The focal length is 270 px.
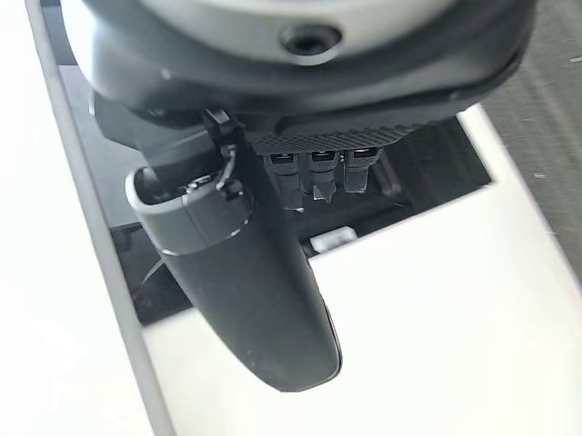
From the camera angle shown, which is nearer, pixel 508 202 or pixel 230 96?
pixel 230 96

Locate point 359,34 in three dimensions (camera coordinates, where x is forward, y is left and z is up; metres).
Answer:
(0.046, -0.011, 0.032)

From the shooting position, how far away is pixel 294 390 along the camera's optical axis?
0.10 metres

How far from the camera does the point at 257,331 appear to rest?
8.5cm

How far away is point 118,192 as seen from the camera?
244mm

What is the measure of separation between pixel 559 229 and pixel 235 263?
0.65 meters

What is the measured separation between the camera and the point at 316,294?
0.324 feet

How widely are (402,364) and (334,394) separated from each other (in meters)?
0.09

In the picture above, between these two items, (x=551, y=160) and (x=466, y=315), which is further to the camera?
(x=551, y=160)

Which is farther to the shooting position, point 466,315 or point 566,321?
point 566,321

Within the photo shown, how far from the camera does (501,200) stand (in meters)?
0.47

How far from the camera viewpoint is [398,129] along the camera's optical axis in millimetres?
70

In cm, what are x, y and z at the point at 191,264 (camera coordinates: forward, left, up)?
(6.7, 2.5, -1.0)

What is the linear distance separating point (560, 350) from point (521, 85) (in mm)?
440

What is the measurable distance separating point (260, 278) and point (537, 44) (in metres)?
0.64

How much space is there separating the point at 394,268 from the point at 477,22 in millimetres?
310

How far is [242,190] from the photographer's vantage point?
0.06 meters

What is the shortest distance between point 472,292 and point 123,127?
0.43m

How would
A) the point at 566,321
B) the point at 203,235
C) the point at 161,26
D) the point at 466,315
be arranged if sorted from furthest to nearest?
the point at 566,321 → the point at 466,315 → the point at 203,235 → the point at 161,26

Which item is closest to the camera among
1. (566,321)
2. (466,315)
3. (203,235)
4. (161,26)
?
(161,26)

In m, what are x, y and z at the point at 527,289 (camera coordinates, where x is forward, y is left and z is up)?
(0.419, -0.360, -0.097)

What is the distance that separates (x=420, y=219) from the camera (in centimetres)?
37.7

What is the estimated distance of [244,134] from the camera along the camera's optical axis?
6.7cm
